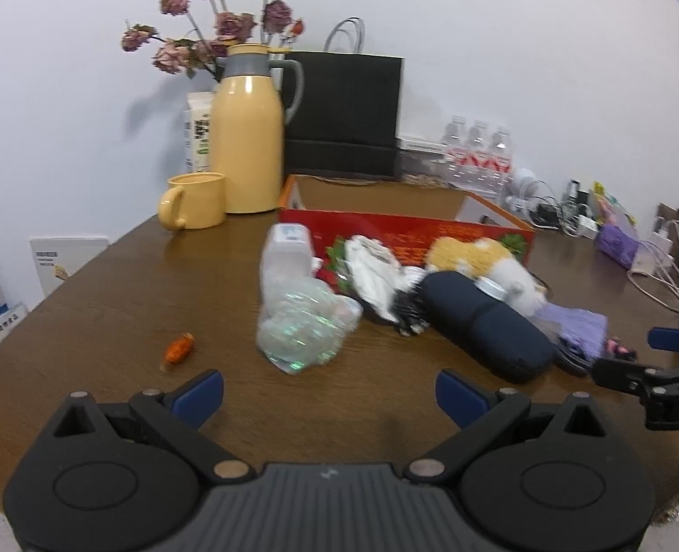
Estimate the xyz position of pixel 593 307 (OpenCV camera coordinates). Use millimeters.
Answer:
(355, 40, 366)

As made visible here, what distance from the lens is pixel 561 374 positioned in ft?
0.80

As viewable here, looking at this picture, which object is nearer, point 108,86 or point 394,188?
point 394,188

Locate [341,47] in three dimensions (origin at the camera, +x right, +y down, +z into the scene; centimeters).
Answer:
(0.9, -54.9, 66.8)

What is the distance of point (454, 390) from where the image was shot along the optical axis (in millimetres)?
125

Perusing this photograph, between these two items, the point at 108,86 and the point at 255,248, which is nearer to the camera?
the point at 255,248

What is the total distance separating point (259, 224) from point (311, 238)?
0.20 meters

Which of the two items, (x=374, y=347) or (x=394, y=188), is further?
(x=394, y=188)

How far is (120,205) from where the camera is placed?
2.704 ft

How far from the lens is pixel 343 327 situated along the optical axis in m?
0.25

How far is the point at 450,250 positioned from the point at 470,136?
556 mm

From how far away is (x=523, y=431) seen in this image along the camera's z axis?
8.1cm

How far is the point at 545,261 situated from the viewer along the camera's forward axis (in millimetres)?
510

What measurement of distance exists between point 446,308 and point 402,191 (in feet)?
1.17

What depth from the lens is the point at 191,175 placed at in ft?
1.75

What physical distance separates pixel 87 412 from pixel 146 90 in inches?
36.84

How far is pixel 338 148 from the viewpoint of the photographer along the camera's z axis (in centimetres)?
67.7

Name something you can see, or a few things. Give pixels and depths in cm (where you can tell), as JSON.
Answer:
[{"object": "yellow thermos", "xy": [249, 148], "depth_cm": 53.1}, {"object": "dark blue case", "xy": [486, 331], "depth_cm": 24.9}, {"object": "iridescent plastic bag", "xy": [302, 331], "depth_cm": 22.1}, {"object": "clear plastic bottle", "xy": [287, 260]}, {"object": "red cardboard box", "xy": [405, 226], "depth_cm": 37.3}]
